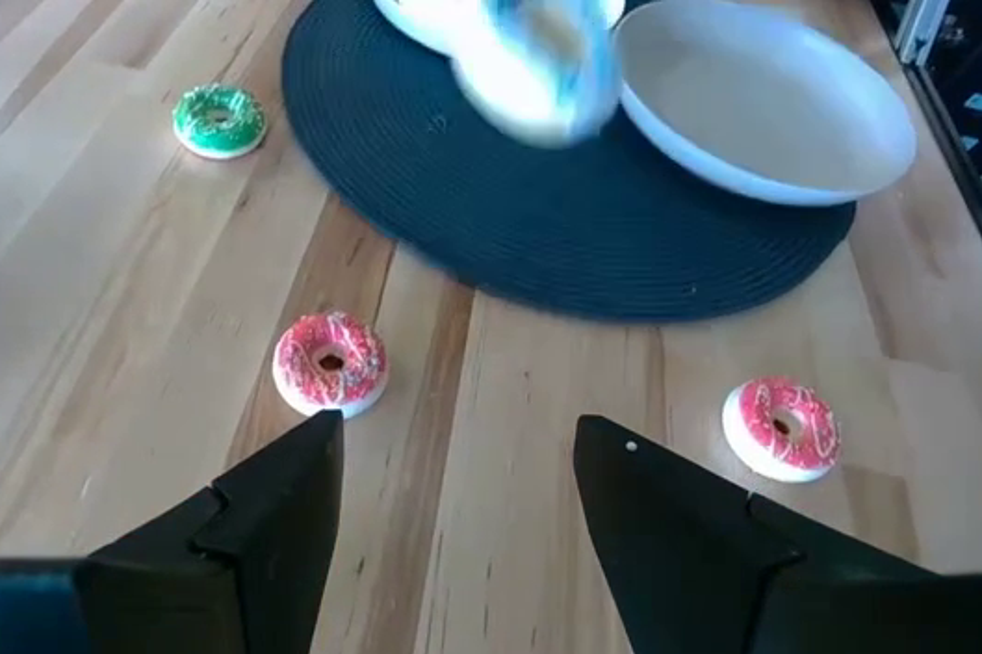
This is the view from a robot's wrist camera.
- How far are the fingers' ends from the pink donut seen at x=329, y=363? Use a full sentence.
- The distance from the fingertips to the pink donut seen at x=329, y=363 is 6.3 inches.
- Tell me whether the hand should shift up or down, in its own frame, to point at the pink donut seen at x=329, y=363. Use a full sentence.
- To aim directly at the pink donut seen at x=329, y=363, the end effector must shift, in its own frame, down.
